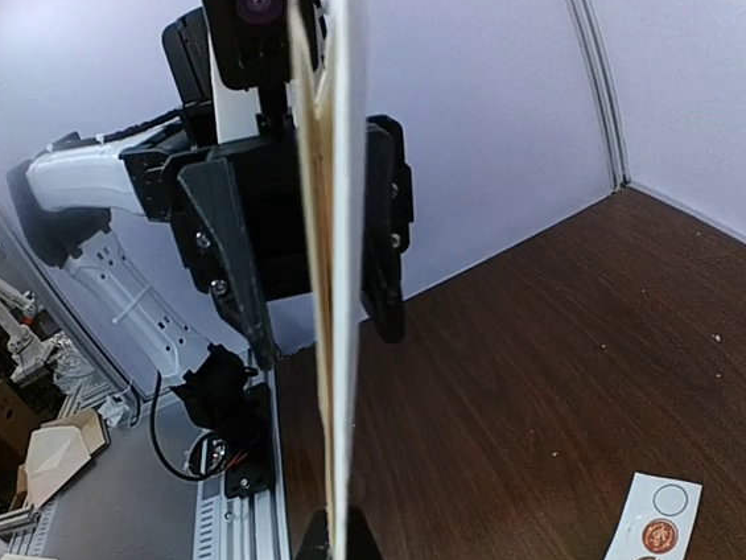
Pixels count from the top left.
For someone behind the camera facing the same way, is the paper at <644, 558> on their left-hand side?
No
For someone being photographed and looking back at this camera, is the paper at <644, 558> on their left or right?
Left
